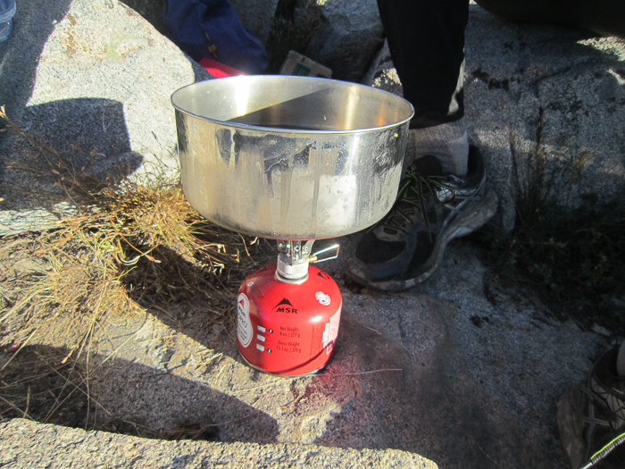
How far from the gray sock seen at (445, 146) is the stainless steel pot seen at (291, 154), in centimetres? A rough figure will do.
Roughly 35 centimeters
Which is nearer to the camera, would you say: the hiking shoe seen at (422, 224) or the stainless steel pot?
The stainless steel pot
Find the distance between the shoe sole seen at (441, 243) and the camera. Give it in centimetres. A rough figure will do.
Roughly 73 centimeters
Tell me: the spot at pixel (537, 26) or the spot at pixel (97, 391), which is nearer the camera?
The spot at pixel (97, 391)
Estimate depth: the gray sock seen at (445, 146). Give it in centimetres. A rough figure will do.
Roughly 73 centimeters
